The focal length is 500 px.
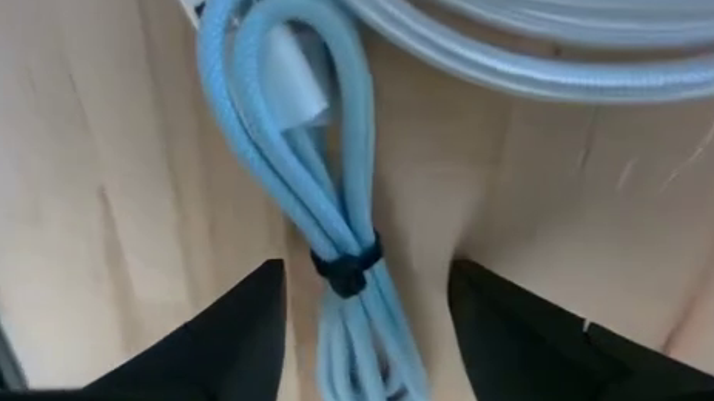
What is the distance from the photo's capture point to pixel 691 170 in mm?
92

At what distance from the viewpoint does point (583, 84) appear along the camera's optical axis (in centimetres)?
8.4

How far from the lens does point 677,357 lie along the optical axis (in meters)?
0.11

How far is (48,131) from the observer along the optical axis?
0.11 m

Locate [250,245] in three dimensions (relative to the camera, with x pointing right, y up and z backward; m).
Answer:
(-0.024, -0.010, -0.113)

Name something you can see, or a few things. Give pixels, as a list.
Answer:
- cable [336,259]

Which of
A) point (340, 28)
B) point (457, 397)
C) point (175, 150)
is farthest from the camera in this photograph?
point (457, 397)

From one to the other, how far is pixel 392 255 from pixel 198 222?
4.4 centimetres

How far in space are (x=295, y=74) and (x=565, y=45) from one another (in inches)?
1.76

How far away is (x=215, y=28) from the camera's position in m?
0.08

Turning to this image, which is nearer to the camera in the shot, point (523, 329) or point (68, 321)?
point (523, 329)

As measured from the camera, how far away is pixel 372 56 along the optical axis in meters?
0.09

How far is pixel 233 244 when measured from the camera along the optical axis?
114 mm

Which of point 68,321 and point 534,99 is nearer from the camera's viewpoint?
point 534,99

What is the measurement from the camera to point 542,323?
0.261ft

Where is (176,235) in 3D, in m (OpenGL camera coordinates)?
(-0.042, -0.008, -0.115)

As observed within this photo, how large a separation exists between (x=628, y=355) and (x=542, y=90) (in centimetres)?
4.3

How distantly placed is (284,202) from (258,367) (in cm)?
3.0
